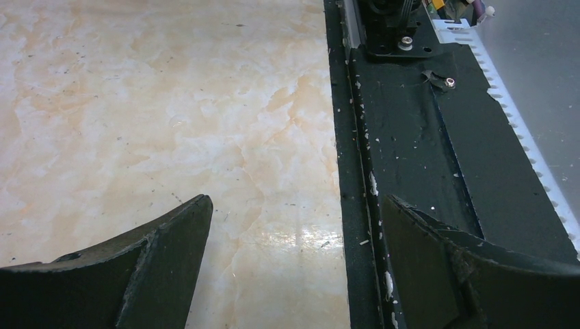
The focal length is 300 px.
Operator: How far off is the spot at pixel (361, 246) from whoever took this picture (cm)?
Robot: The camera is 18.7 cm from the spot at pixel (361, 246).
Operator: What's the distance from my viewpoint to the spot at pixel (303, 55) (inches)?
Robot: About 10.6 in from the camera.
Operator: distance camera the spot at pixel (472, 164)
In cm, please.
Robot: I'd say 20.4 cm.
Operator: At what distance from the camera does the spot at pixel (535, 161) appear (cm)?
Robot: Estimated at 21.0 cm.
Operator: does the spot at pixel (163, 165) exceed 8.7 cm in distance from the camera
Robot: yes
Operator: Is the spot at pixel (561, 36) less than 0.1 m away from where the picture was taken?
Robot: no
